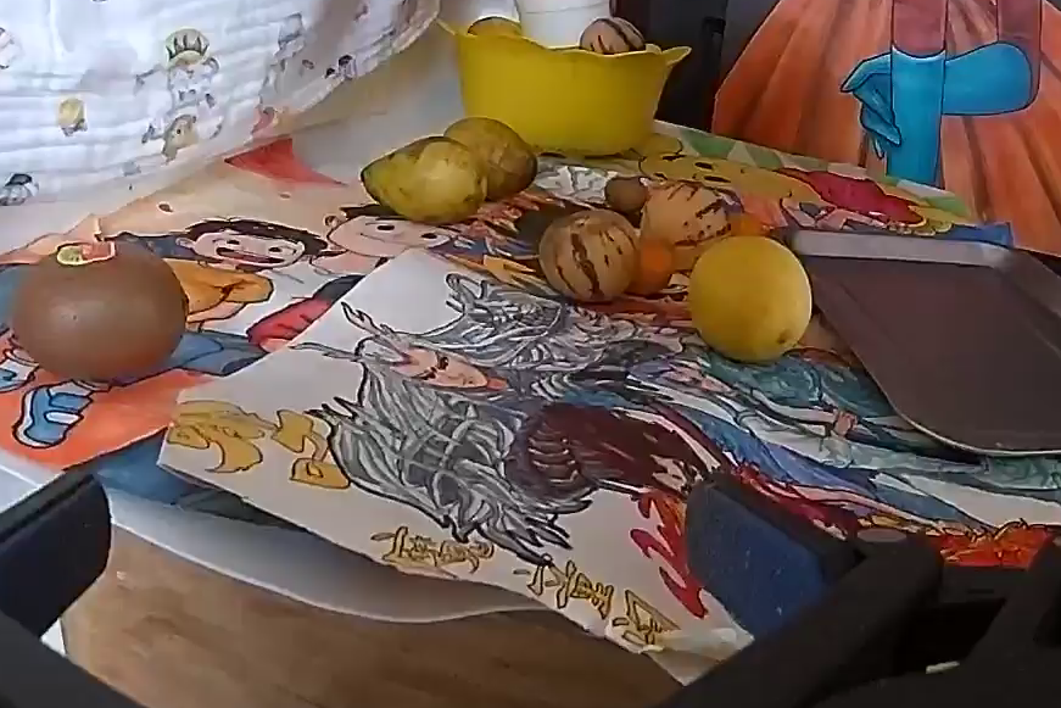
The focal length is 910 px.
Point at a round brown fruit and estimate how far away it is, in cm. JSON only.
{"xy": [98, 312], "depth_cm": 29.5}
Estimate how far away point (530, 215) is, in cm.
57.6
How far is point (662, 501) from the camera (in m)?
0.247
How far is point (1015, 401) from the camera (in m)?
0.347
